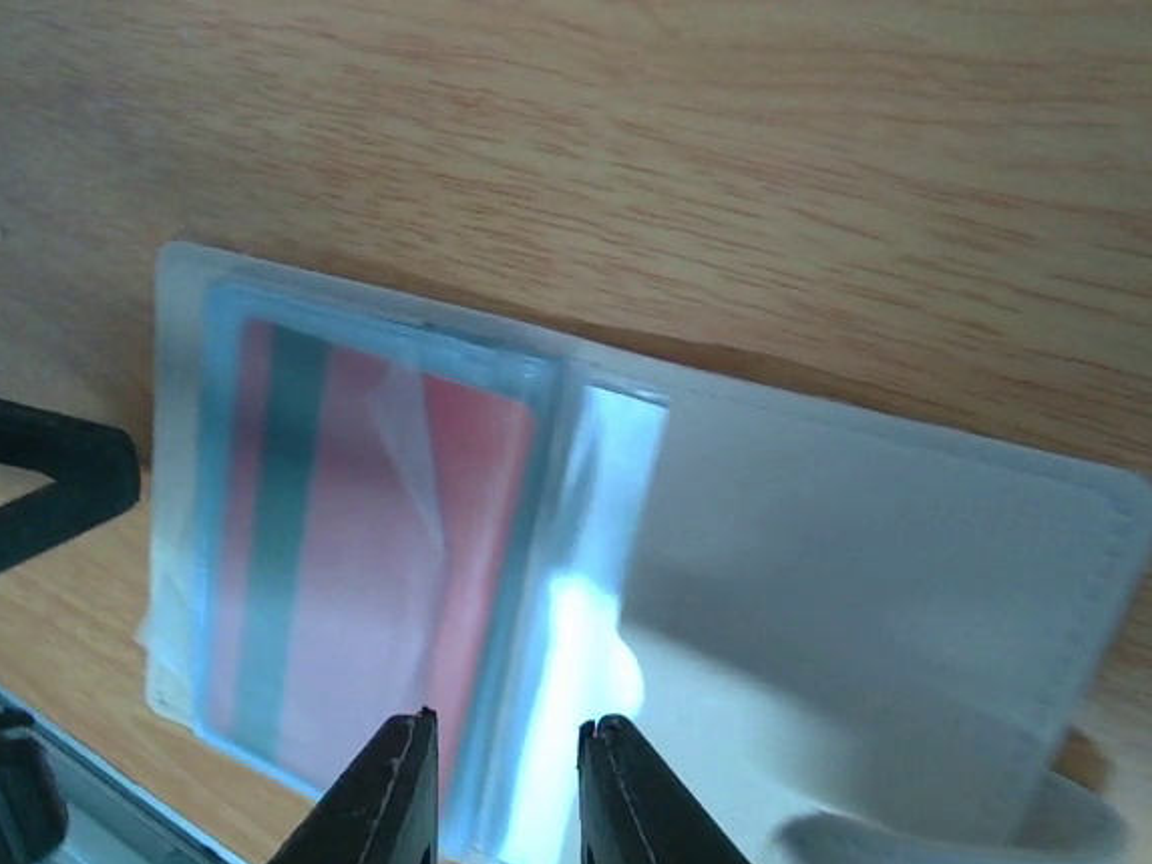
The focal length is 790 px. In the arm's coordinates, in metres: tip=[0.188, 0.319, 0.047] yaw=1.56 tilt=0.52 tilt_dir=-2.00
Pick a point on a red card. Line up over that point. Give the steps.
Red card: at (368, 543)
Going straight down, the gripper lands at: (611, 642)
Offset right in the image ≈ -0.042 m
Offset up in the image ≈ 0.012 m
Image right, in the arm's axes = (cos(yaw), sin(yaw)) = (cos(1.56), sin(1.56)) = (0.011, 1.000)
Image up, in the arm's axes = (-sin(yaw), cos(yaw)) = (-1.000, 0.011)
Move = offset right · image right + offset up · image up = -0.042 · (0.011, 1.000) + 0.012 · (-1.000, 0.011) = (-0.012, -0.042) m
Target = tip + move = (0.188, 0.319) + (-0.012, -0.042) = (0.176, 0.277) m
Distance to move = √((-0.012)² + (-0.042)²) = 0.044 m
Lined up already (within 0.02 m)? 0.044 ≥ 0.02, so no
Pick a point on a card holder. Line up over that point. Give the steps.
Card holder: at (871, 583)
Going straight down, the gripper lands at: (611, 642)
Offset right in the image ≈ 0.036 m
Offset up in the image ≈ 0.016 m
Image right, in the arm's axes = (cos(yaw), sin(yaw)) = (cos(1.56), sin(1.56)) = (0.011, 1.000)
Image up, in the arm's axes = (-sin(yaw), cos(yaw)) = (-1.000, 0.011)
Move = offset right · image right + offset up · image up = 0.036 · (0.011, 1.000) + 0.016 · (-1.000, 0.011) = (-0.016, 0.036) m
Target = tip + move = (0.188, 0.319) + (-0.016, 0.036) = (0.172, 0.355) m
Distance to move = √((-0.016)² + 0.036²) = 0.039 m
Lined up already (within 0.02 m)? 0.039 ≥ 0.02, so no
